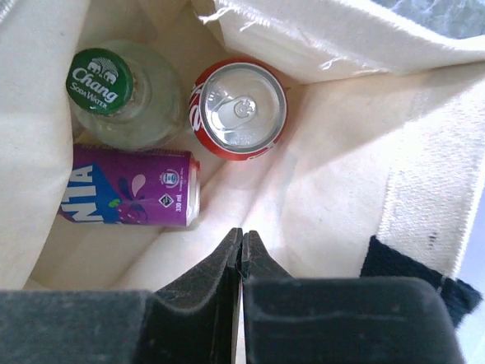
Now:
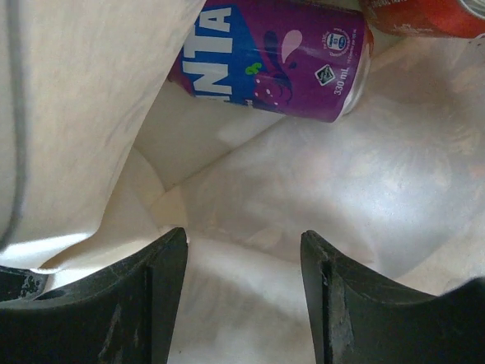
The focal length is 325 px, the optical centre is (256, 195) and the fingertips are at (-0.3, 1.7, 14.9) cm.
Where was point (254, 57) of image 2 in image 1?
[113, 196]
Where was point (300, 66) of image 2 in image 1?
[147, 197]
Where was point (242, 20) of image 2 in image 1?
[101, 173]
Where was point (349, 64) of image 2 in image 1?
[181, 191]
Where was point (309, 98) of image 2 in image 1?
[160, 215]
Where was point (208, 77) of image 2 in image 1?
[82, 212]
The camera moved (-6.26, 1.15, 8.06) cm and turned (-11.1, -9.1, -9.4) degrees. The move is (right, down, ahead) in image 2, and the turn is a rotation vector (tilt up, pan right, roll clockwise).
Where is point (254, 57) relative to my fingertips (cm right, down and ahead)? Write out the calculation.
In image 1: (113, 196)
Lens distortion: small
Corrected for the turn = (113, 196) rotated by (11.1, 9.1, 9.4) degrees = (175, 115)
Disparity in x = 175 − 254 = -79 px
Pixels from centre = 175 − 256 = -81 px
Depth = (focal length × move right − pixels from centre × move ahead) / disparity = (325 × (-6.26) − (-81) × 8.06) / (-79) = (-2034.5 − (-652.86)) / (-79) = -1381.64 / (-79) = 17.5 cm
Right of the camera = (x − centre x) × depth / focal length = (254 − 256) × 17.5 / 325 = -0.1 cm
Down from the camera = (y − centre y) × depth / focal length = (57 − 195) × 17.5 / 325 = -7.4 cm
From the fingertips = (right, down, depth) − fingertips = (-0.1, -7.4, 17.5) − (-0.3, 1.7, 14.9) = (0.2, -9.1, 2.6) cm
Between the fingers? no
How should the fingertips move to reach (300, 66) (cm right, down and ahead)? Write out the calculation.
In image 1: (147, 197)
Lens distortion: small
Corrected for the turn = (147, 197) rotated by (11.1, 9.1, 9.4) degrees = (206, 121)
Disparity in x = 206 − 300 = -94 px
Pixels from centre = 206 − 256 = -50 px
Depth = (focal length × move right − pixels from centre × move ahead) / disparity = (325 × (-6.26) − (-50) × 8.06) / (-94) = (-2034.5 − (-403)) / (-94) = -1631.5 / (-94) = 17.4 cm
Right of the camera = (x − centre x) × depth / focal length = (300 − 256) × 17.4 / 325 = 2.4 cm
Down from the camera = (y − centre y) × depth / focal length = (66 − 195) × 17.4 / 325 = -6.9 cm
From the fingertips = (right, down, depth) − fingertips = (2.4, -6.9, 17.4) − (-0.3, 1.7, 14.9) = (2.7, -8.6, 2.5) cm
Between the fingers? no
